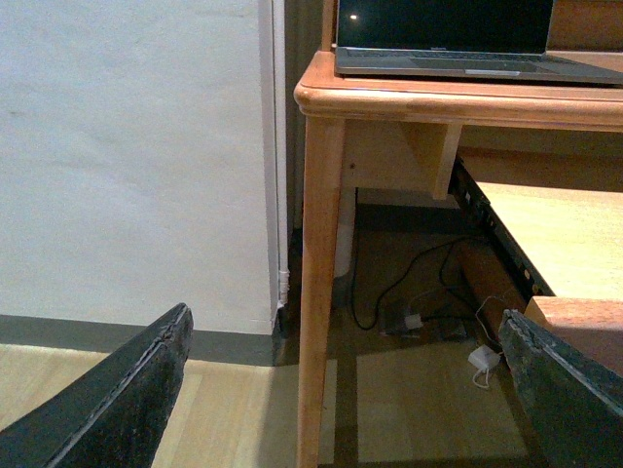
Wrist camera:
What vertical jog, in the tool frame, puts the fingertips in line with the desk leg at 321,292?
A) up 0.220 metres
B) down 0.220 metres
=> B) down 0.220 metres
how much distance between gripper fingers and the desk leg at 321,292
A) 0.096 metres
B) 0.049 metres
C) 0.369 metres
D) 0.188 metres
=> C) 0.369 metres
